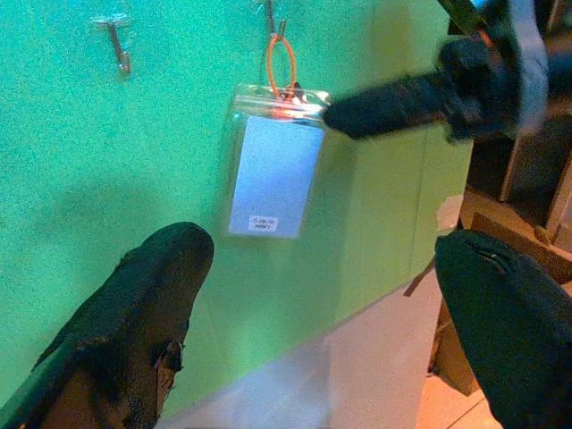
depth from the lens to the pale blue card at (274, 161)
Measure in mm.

Measured from the camera, the pale blue card at (274, 161) is 241 mm away.

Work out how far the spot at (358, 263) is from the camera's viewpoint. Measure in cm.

The distance between the lens and the spot at (358, 263) is 38.2 cm.

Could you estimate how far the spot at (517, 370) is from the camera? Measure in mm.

In this image, the depth of the spot at (517, 370) is roughly 67 mm.

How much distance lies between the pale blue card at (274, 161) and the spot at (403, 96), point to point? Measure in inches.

The vector from the pale blue card at (274, 161) to the spot at (403, 96) has a length of 3.5 in.

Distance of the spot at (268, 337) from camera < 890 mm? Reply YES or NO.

YES

